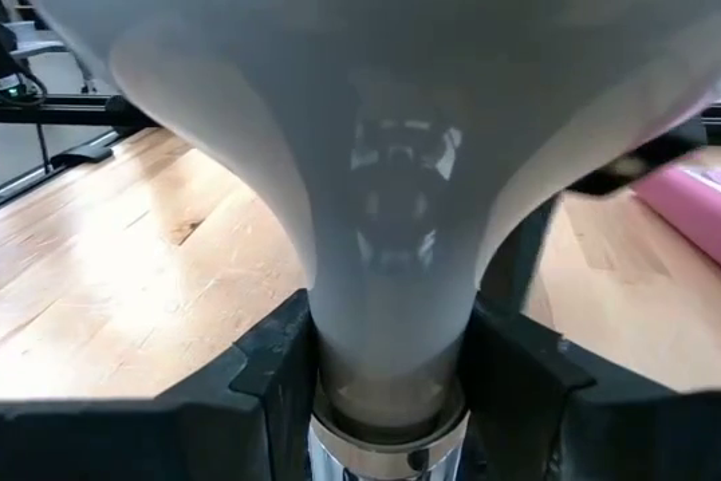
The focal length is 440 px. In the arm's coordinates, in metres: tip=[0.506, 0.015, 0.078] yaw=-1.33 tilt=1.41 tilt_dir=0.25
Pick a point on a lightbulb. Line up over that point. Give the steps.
Lightbulb: at (386, 267)
Where the gripper would land: below the picture
Gap right in the picture ≈ -0.003 m
Gap up in the picture ≈ -0.028 m, after correcting for the viewing angle (in raw pixels, the point is above the landing spot)
Picture right, in the arm's axes = (cos(yaw), sin(yaw)) = (cos(-1.33), sin(-1.33)) = (0.238, -0.971)
Picture up, in the arm's axes = (-sin(yaw), cos(yaw)) = (0.971, 0.238)
Move = gap right × picture right + gap up × picture up = -0.003 × (0.238, -0.971) + (-0.028) × (0.971, 0.238) = (-0.028, -0.004) m
New position = tip + move = (0.506, 0.015) + (-0.028, -0.004) = (0.478, 0.011) m
Distance to move = √((-0.028)² + (-0.004)²) = 0.028 m
Already lined up (within 0.02 m)? 0.028 ≥ 0.02, so no
